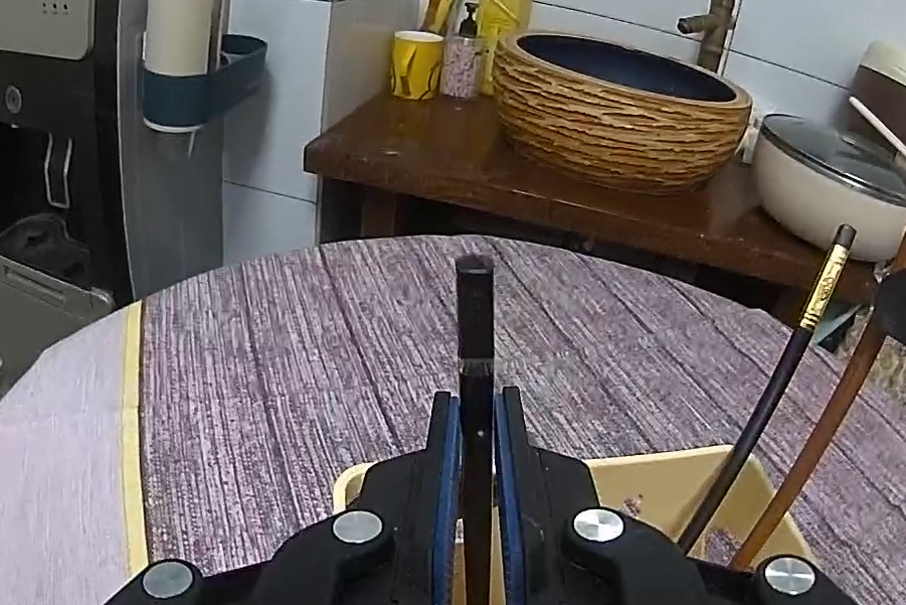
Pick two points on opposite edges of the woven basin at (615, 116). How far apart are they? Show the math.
Actual size ≈ 33.3 cm
Edge pixels: (495, 84), (736, 147)
Size in pixels = √((736 - 495)² + (147 - 84)²) = 249 px
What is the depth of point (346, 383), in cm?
40.8
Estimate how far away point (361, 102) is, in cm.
94.5
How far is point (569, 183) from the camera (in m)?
0.79
